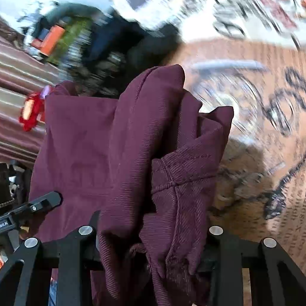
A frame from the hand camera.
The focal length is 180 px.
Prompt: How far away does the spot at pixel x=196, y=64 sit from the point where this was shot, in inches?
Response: About 10.5 in.

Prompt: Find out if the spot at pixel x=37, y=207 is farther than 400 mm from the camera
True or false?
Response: false

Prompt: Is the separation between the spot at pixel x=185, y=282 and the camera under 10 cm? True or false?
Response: true

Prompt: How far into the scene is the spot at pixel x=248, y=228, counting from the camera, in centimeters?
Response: Close to 14.8 cm.

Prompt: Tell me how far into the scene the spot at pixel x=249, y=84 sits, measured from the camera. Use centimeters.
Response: The spot at pixel x=249, y=84 sits about 22.1 cm away.

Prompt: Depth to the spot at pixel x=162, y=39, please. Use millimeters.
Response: Somewhere near 283 mm.

